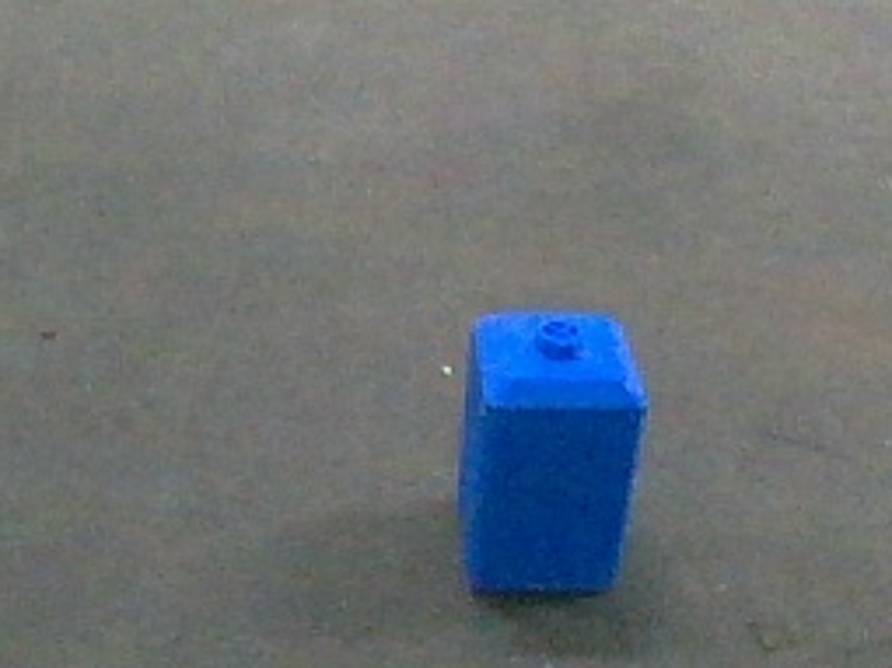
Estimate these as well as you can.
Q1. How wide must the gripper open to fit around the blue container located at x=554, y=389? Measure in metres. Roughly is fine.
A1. It's about 0.05 m across.

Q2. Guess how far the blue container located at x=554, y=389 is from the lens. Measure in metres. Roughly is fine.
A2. Estimated at 0.39 m.

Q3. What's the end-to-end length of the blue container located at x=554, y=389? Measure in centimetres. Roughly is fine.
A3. Roughly 8 cm.

